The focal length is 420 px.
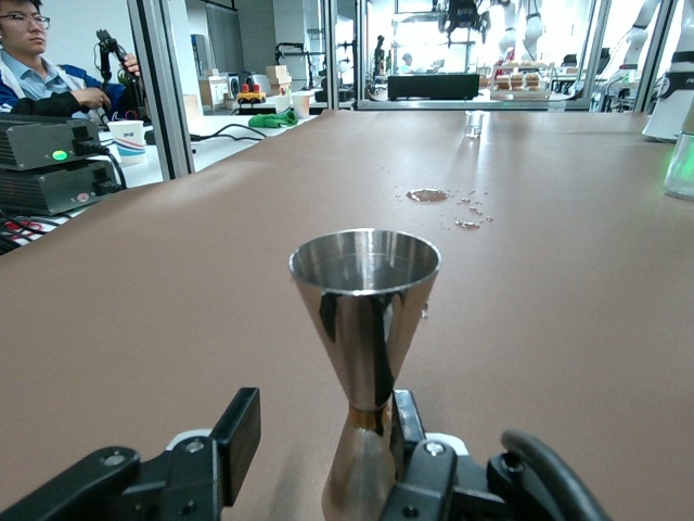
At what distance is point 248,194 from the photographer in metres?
0.629

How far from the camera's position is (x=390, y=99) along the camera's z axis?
2260 mm

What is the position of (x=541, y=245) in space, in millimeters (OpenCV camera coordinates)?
(200, -20, 437)

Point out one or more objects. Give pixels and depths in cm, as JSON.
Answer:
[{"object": "steel hourglass-shaped jigger", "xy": [365, 315], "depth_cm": 12.0}]

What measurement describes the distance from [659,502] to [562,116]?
1.538 m

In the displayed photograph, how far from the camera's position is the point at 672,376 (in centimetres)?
25.3

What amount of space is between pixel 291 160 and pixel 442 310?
62.5 cm

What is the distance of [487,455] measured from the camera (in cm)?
20.4

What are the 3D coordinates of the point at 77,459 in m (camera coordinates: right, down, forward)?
(-0.134, 0.096, 0.205)

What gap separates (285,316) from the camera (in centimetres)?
32.2

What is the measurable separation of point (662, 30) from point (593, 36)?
25.25 inches

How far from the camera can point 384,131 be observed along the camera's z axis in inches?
47.01

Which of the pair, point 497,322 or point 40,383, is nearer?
point 40,383

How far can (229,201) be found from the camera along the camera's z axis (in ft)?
1.972

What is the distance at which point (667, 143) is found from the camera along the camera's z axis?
961 millimetres

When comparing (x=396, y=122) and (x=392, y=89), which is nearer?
(x=396, y=122)

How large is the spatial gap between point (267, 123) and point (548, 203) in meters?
1.089

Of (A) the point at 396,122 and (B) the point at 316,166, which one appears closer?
(B) the point at 316,166
